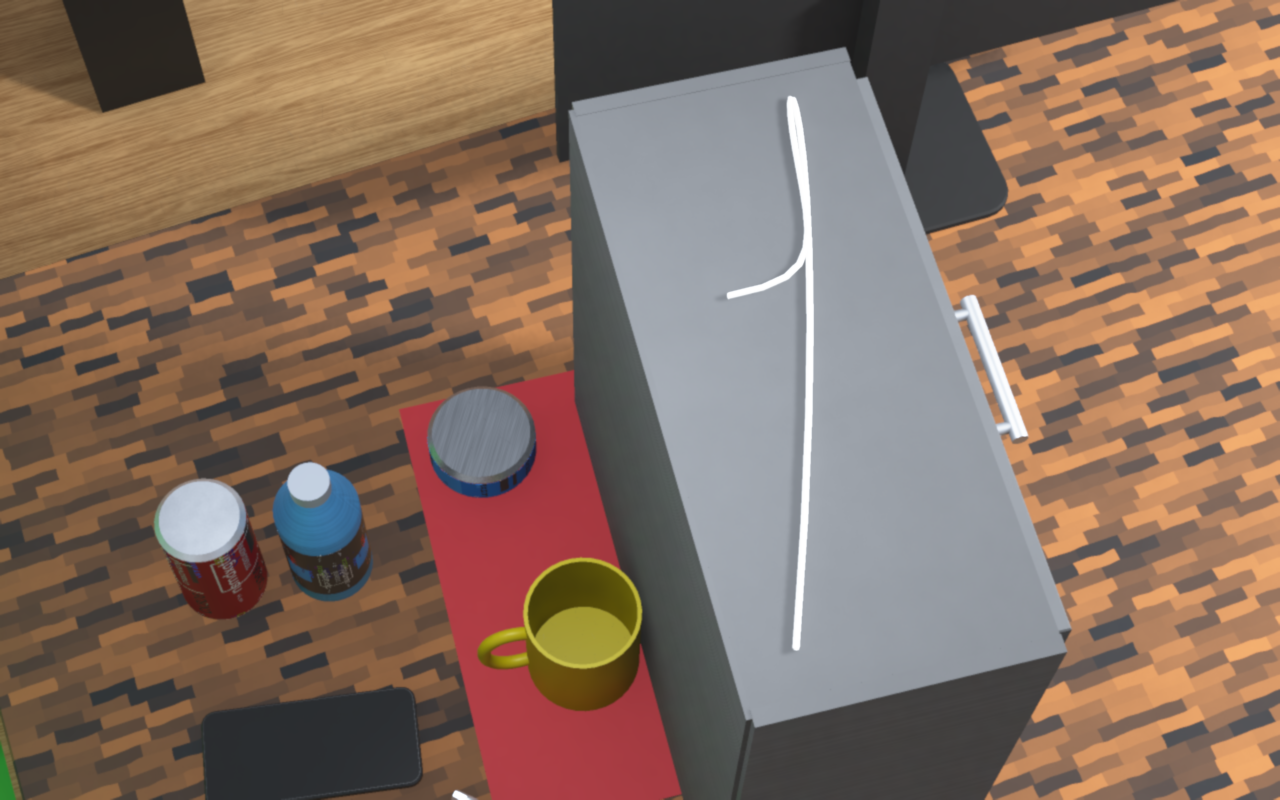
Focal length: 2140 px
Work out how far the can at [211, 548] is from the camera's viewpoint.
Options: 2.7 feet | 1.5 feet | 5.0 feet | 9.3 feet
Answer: 5.0 feet
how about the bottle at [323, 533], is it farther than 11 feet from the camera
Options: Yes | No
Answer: No
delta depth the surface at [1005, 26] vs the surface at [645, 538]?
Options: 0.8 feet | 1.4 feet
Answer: 0.8 feet
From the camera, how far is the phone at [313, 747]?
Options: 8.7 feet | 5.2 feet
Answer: 5.2 feet
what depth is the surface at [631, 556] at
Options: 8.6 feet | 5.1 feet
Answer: 5.1 feet
